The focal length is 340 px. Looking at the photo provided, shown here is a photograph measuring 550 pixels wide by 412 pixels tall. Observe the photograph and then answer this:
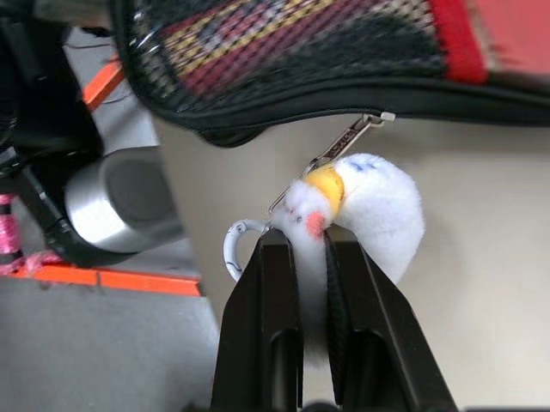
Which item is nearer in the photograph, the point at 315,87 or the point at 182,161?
the point at 315,87

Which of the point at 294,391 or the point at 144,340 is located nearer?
the point at 294,391

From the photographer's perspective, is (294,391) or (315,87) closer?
(294,391)

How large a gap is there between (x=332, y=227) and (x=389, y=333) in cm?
3.1

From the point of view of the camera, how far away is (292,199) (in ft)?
0.285

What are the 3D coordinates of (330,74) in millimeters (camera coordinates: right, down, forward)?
(24, -53, 136)

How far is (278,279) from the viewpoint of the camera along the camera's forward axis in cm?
6.9

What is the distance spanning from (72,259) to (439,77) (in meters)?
0.291

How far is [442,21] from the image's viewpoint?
0.424ft

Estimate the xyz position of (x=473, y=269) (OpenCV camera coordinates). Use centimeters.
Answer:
(9.6, 3.0, 15.9)

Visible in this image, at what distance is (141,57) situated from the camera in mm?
156

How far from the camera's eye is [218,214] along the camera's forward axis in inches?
7.10

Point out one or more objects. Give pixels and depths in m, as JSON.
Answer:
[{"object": "small white-yellow charm", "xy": [374, 207], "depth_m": 0.094}, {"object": "striped handle", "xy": [259, 39], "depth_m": 0.146}]

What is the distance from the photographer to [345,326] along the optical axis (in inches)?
2.50

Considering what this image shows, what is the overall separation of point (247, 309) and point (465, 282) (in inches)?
5.34

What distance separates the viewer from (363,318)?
0.206ft

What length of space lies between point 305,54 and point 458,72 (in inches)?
2.34

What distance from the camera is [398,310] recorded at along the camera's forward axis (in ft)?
0.215
